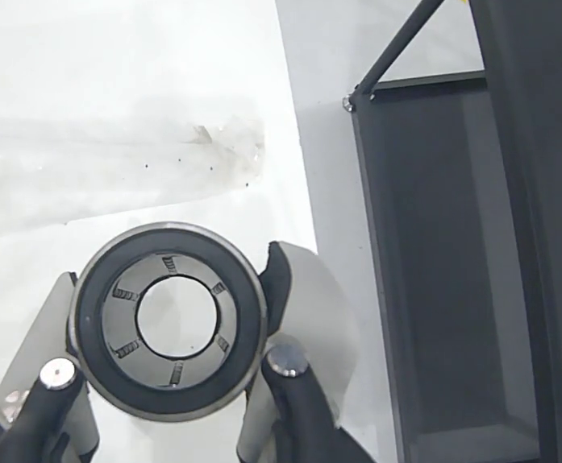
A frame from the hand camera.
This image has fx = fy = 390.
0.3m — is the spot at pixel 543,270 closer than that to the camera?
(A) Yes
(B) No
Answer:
B
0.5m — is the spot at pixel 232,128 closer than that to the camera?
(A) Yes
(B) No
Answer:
A
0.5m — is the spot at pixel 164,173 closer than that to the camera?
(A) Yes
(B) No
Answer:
A
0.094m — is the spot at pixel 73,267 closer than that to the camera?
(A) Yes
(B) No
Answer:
B
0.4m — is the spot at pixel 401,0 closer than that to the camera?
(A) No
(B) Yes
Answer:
A
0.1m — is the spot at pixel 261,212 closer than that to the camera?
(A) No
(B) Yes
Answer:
A
